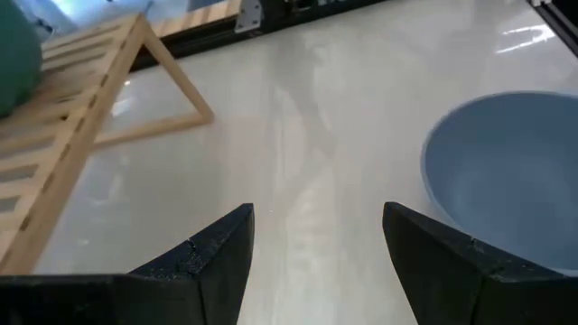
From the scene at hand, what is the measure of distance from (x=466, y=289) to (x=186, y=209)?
0.38 metres

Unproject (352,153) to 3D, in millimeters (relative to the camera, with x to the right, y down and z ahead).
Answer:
(77, -14, 368)

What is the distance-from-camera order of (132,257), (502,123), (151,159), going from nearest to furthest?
(502,123) → (132,257) → (151,159)

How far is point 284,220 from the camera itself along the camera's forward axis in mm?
342

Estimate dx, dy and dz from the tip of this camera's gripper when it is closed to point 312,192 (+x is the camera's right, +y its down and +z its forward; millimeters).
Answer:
(16, 14, 242)

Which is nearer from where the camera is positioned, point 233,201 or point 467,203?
point 467,203

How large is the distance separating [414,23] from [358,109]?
0.21 meters

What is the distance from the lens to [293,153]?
1.296 ft

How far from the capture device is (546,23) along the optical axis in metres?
0.39

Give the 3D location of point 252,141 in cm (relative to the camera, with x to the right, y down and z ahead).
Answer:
(-5.7, -3.5, 43.1)

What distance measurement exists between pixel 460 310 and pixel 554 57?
447mm

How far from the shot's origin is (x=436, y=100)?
1.240ft

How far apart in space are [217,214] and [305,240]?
12.4 centimetres

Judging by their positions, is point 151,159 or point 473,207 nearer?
point 473,207

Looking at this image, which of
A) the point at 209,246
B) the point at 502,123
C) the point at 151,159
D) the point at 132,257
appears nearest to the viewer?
the point at 209,246

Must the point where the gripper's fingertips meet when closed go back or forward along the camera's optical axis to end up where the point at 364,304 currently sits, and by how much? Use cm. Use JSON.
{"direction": "forward", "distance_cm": 16.1}

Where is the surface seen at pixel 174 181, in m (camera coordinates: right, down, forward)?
(-0.172, 0.023, 0.430)

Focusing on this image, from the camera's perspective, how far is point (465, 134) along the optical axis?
275mm

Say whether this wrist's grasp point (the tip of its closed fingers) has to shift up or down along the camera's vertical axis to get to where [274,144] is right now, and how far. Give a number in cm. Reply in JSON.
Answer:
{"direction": "up", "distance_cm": 4.8}

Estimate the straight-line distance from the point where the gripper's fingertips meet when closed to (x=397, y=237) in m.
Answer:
0.03

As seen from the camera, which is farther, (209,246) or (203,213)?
(203,213)

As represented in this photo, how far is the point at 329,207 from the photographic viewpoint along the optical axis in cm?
33.6

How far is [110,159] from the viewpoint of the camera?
50.7 centimetres

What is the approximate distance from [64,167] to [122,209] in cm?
23.4

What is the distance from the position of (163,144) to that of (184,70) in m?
0.20

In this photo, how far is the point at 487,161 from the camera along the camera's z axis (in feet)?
0.94

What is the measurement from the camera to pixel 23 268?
181mm
